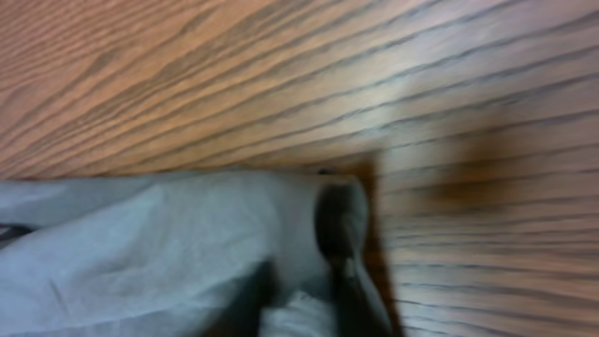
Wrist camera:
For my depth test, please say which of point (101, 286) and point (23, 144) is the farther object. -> point (23, 144)
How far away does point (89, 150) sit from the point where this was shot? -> 19.8cm
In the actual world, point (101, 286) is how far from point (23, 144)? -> 13.0cm
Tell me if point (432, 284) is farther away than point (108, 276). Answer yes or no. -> no
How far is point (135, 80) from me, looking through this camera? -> 17.2cm
